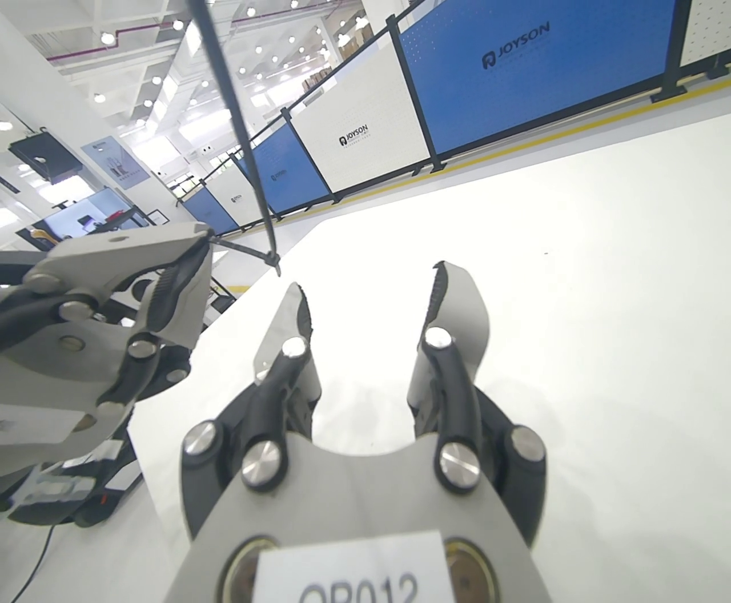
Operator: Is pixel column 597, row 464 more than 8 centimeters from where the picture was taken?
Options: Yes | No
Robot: Yes
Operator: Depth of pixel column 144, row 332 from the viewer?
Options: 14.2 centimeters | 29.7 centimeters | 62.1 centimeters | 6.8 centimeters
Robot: 14.2 centimeters
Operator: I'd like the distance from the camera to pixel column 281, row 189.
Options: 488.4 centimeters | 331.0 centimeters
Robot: 331.0 centimeters
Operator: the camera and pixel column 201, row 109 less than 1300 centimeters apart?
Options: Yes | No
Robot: Yes
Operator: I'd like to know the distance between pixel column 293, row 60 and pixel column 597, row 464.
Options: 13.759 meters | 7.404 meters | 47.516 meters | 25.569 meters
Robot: 7.404 meters
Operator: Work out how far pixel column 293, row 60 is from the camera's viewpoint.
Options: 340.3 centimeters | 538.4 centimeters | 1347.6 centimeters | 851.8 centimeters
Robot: 538.4 centimeters
